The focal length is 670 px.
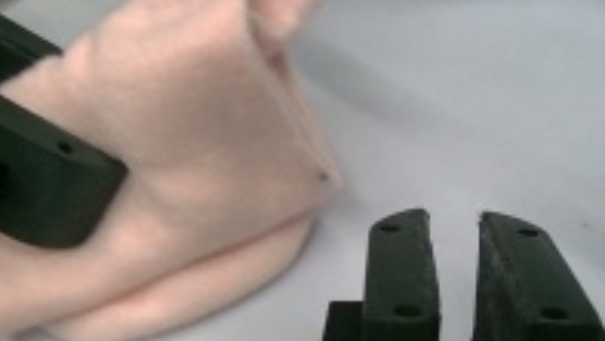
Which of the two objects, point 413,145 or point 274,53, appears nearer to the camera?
point 274,53

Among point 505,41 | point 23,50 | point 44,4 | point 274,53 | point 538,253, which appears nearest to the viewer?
point 538,253

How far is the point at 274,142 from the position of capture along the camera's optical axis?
4.90 inches

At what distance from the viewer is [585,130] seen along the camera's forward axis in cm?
14.8

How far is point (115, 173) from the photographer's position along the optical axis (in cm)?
13.0

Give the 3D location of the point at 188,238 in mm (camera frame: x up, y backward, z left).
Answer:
(-13, -132, 21)

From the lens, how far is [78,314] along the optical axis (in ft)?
0.47

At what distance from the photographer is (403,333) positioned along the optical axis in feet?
0.22

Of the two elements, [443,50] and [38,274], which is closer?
[38,274]

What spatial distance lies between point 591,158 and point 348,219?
2.20 inches

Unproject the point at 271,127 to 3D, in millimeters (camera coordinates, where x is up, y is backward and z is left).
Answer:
(7, -122, 5)

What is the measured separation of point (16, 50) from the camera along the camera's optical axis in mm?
150

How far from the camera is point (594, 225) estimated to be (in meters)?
0.13

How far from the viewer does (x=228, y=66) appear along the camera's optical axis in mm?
115

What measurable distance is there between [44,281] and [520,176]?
10.1cm

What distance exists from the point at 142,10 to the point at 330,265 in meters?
0.06

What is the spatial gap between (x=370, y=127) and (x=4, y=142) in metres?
0.08

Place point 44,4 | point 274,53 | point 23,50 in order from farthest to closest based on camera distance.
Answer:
point 44,4 > point 23,50 > point 274,53

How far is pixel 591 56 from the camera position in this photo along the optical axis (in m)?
0.16

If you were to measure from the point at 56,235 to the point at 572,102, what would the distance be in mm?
115

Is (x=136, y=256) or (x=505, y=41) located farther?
(x=505, y=41)

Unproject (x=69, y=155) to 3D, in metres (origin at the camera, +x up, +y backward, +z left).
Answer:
(0.002, -0.126, 0.040)

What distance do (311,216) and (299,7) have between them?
0.04 metres
